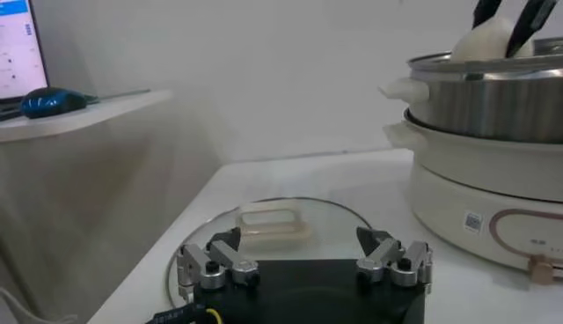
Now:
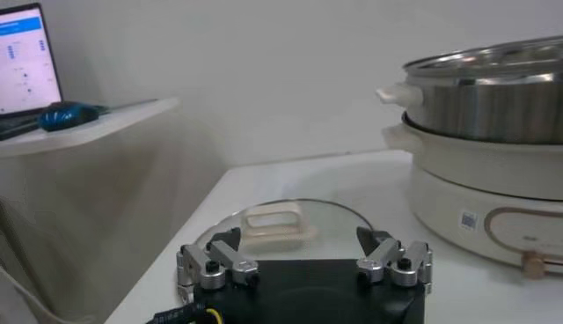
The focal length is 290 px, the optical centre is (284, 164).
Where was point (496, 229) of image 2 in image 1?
[502, 231]
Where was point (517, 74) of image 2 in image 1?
[528, 69]
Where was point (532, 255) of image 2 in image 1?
[540, 259]
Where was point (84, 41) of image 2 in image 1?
[73, 28]
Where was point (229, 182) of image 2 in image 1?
[222, 178]
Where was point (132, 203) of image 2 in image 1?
[121, 198]
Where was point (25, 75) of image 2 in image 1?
[10, 60]
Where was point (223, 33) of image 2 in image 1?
[221, 24]
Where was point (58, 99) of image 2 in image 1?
[44, 86]
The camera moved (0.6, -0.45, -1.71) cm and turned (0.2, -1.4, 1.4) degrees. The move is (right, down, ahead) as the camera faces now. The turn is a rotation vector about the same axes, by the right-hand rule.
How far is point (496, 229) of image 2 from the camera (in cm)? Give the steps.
In image 1: (502, 231)
Lens distortion: small
Without the rotation = (502, 231) rotated by (-0.2, 1.4, -1.4) degrees = (515, 228)
Disparity in x = 515 − 496 = 19 px
Pixels from centre = 515 − 284 = 231 px
Depth = (focal length × move right − pixels from centre × move ahead) ÷ disparity = (290 × 0.6 − 231 × (-1.71)) ÷ 19 = (174 − (-395.01)) ÷ 19 = 569.01 ÷ 19 = 29.9 cm
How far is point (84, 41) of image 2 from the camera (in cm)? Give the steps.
In image 1: (73, 28)
Lens distortion: small
Without the rotation = (73, 28) rotated by (-0.2, 1.4, -1.4) degrees = (81, 37)
Disparity in y = 37 − 41 = -4 px, too small to triangulate
Depth ≈ 72.0 cm
